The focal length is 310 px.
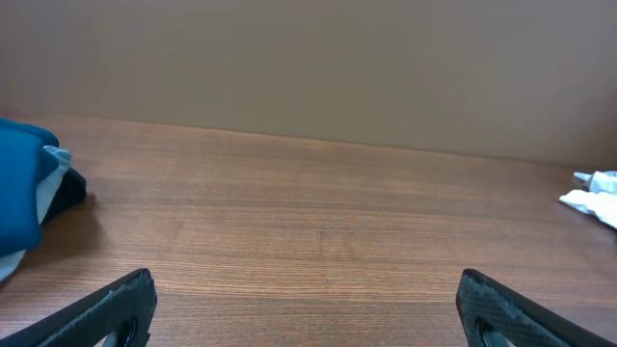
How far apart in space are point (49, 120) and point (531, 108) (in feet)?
2.970

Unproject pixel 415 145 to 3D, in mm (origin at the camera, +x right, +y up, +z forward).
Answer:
(223, 61, 653)

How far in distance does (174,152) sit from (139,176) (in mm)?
83

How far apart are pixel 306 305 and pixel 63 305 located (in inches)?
8.03

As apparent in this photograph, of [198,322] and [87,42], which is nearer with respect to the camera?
[198,322]

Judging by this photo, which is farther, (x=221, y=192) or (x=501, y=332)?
(x=221, y=192)

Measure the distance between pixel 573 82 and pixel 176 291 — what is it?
0.771m

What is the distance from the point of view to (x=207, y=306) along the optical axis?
10.81 inches

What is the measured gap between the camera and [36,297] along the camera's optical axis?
257mm

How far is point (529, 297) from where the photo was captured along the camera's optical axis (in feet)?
1.128

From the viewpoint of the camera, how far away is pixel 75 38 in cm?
49.7

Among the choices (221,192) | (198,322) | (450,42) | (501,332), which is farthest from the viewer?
(450,42)

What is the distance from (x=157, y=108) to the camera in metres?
0.567

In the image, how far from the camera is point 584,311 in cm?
33.8

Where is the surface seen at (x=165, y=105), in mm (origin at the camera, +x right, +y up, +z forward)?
(-262, 125, 566)

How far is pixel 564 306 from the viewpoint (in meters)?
0.339

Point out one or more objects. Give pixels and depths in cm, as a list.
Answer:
- table (308, 212): 41.6 cm

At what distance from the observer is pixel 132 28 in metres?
0.495
